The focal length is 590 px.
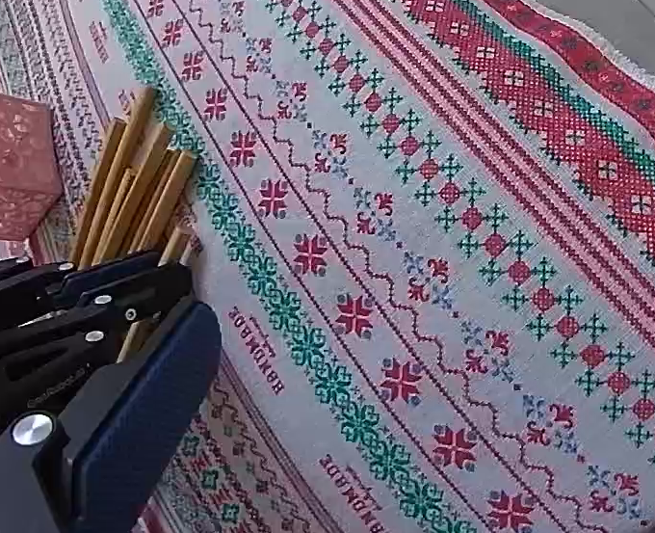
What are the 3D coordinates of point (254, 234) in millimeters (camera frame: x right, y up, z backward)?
(-29, 12, -237)

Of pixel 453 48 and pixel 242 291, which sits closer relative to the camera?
pixel 453 48

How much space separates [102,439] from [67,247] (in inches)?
11.41

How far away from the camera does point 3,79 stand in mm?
424

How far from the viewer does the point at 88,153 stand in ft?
1.063

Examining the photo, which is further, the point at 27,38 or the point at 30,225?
the point at 27,38

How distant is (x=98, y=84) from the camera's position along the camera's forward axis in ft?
1.054

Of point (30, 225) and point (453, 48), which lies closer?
point (453, 48)

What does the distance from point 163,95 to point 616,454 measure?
24.9 centimetres

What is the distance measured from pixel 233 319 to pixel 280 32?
0.392 feet

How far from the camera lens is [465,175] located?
180 mm

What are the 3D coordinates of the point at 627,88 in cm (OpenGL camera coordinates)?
(9.6, 5.6, -16.7)

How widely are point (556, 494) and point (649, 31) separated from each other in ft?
1.169

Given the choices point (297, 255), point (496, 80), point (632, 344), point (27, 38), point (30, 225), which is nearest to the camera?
point (632, 344)

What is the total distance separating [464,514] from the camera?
18.5 cm

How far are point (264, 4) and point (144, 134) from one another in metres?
0.095

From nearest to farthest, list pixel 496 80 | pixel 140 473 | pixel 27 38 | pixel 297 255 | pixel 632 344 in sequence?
pixel 140 473 → pixel 632 344 → pixel 496 80 → pixel 297 255 → pixel 27 38

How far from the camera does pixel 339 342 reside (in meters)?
0.213

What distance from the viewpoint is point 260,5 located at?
0.238 metres

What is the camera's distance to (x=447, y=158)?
0.603 ft

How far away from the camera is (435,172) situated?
18.7 centimetres

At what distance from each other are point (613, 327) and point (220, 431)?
0.563 ft

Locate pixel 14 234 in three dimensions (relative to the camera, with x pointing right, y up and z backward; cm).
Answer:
(-21.5, 1.0, -36.5)
